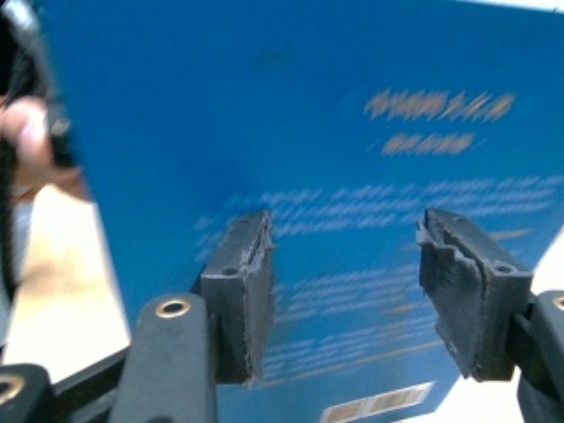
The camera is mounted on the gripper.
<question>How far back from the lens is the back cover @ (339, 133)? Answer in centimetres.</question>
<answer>Approximately 10.7 cm.</answer>
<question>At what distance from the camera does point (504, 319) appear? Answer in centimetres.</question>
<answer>Approximately 6.9 cm.</answer>
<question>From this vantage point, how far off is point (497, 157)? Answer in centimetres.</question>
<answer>Approximately 12.2 cm.</answer>
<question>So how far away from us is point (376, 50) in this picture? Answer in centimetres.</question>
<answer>Approximately 9.5 cm.</answer>
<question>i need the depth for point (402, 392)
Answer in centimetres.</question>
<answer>Approximately 21.7 cm.</answer>
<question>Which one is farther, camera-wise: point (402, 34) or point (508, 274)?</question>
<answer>Point (402, 34).</answer>
